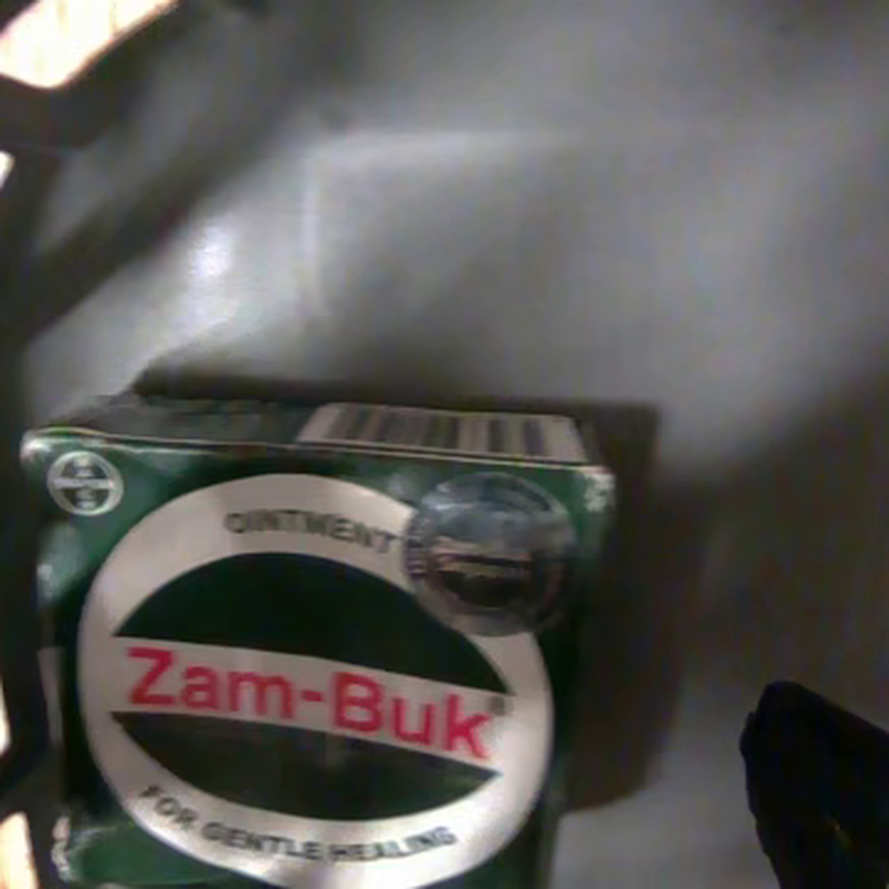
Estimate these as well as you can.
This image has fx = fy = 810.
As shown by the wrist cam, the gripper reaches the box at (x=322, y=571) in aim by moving up.
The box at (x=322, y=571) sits 0.091m from the camera.
